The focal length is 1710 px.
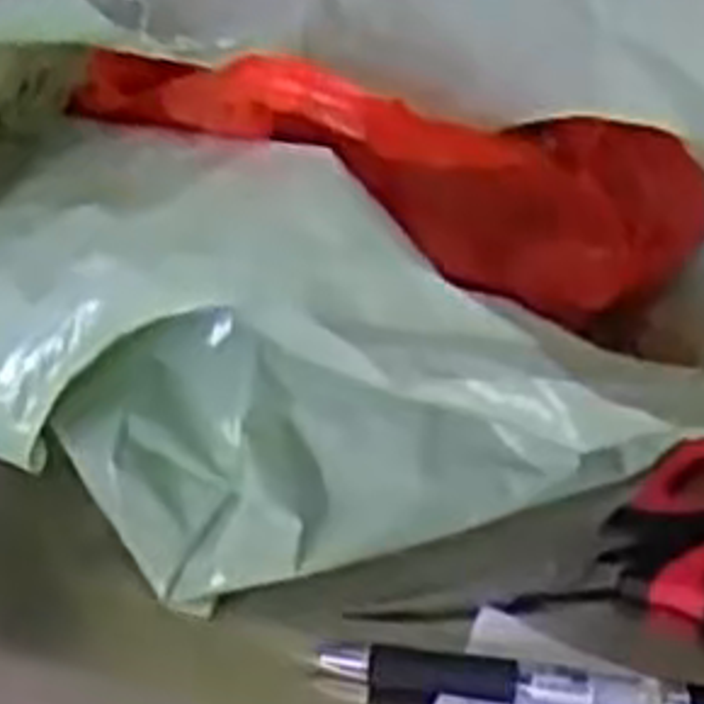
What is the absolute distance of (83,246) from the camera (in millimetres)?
425

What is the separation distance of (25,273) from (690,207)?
0.211m

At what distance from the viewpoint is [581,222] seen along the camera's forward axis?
489 mm

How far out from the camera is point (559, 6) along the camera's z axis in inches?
18.33

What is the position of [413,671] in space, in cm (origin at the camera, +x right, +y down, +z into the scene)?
(1.6, 8.1, 43.3)

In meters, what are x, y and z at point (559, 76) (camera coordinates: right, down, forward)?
(0.057, -0.076, 0.473)

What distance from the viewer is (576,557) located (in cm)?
46.6

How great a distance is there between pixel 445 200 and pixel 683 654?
14.3 centimetres

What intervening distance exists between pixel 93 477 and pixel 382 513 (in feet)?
0.257

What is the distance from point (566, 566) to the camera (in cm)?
46.1

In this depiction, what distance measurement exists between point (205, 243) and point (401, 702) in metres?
0.129

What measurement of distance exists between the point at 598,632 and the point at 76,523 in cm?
15.5

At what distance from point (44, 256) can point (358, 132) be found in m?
0.085

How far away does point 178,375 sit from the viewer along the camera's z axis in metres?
0.476

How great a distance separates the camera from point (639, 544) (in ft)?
1.510

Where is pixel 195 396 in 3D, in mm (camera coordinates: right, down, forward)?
(-43, 12, 471)

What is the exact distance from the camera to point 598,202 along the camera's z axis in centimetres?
49.0

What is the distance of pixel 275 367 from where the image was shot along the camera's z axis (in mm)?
461
